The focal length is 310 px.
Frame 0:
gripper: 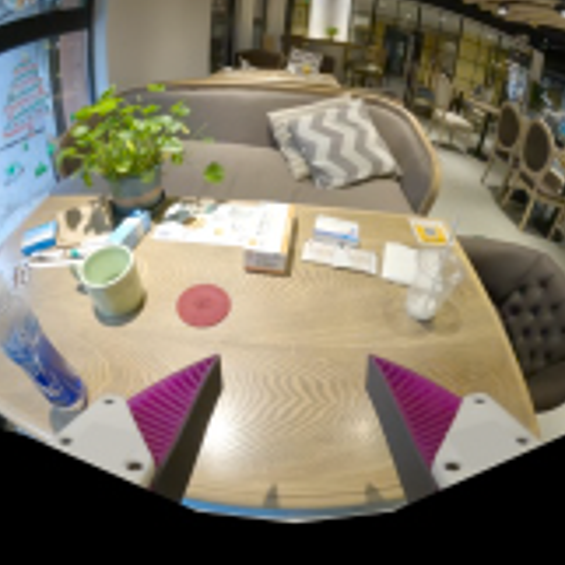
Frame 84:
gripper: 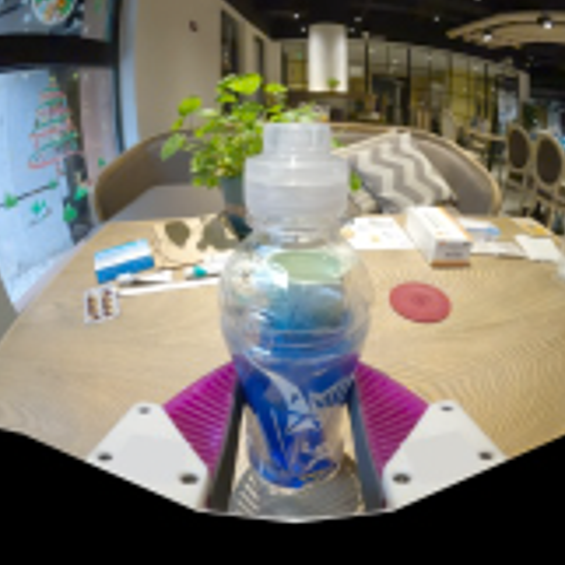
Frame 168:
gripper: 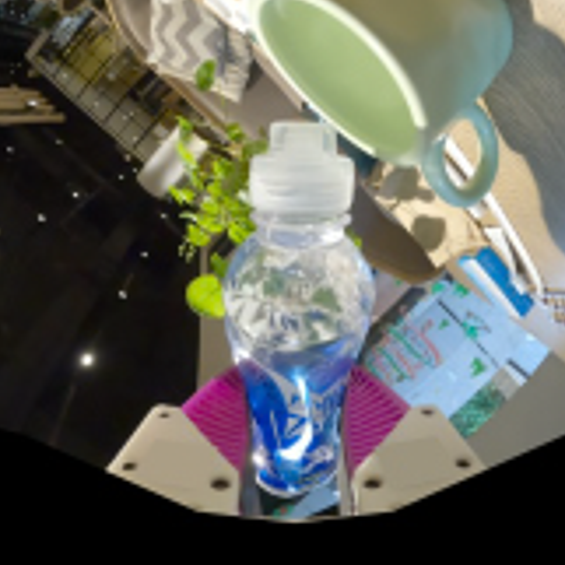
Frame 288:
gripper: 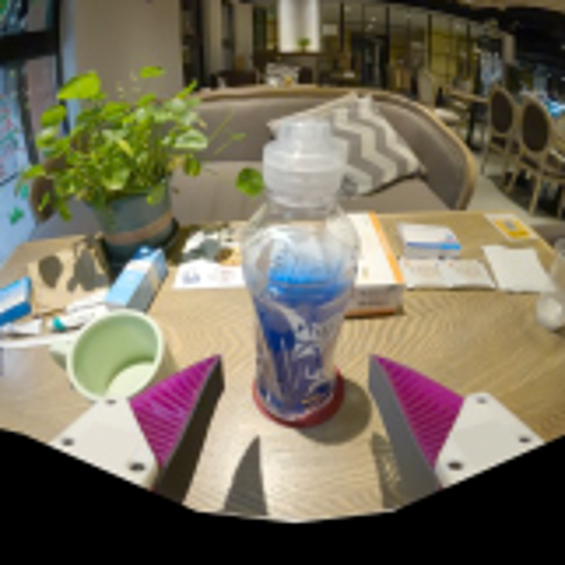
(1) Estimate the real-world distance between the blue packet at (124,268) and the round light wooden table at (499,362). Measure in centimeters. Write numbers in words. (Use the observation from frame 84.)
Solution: Fifty-five centimetres.
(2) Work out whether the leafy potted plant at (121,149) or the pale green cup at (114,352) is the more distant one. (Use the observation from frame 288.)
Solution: The leafy potted plant.
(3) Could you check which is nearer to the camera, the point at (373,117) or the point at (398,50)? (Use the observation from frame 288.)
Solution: The point at (373,117).
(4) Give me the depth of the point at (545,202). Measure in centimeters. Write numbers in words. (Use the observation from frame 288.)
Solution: Two hundred fifteen centimetres.
